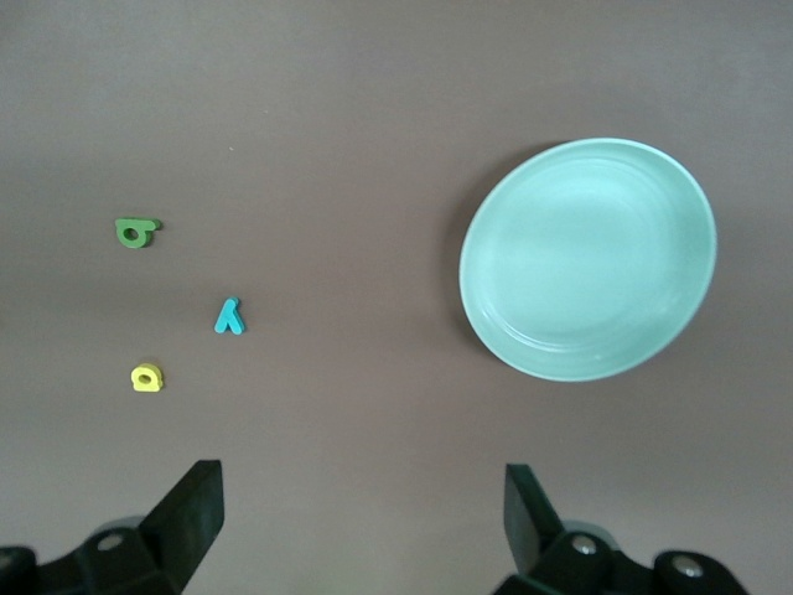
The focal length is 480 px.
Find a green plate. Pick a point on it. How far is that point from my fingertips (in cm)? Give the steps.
Where the fingertips would meet: pixel (368, 474), depth ≈ 16.4 cm
Green plate: pixel (587, 260), depth ≈ 39.5 cm
Forward = object depth − fingertip depth = 39.5 − 16.4 = 23.1 cm
Right of the fingertips ≈ 16.6 cm
Down from the fingertips ≈ -9.2 cm
Straight-line distance = √(forward² + right² + down²) = √(23.1² + 16.6² + (-9.2)²) = 29.9 cm
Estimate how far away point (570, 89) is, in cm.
35.2
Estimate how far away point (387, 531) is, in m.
0.51
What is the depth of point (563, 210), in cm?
37.9
